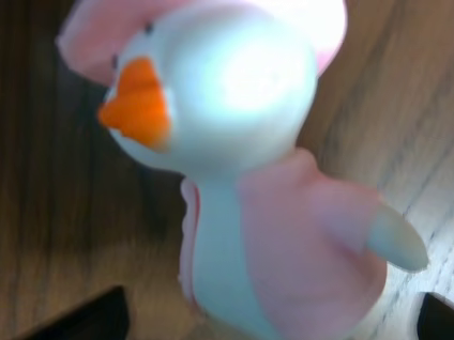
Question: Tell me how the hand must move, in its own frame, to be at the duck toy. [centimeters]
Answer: 1.2cm left, 6.6cm up, 0.2cm back.

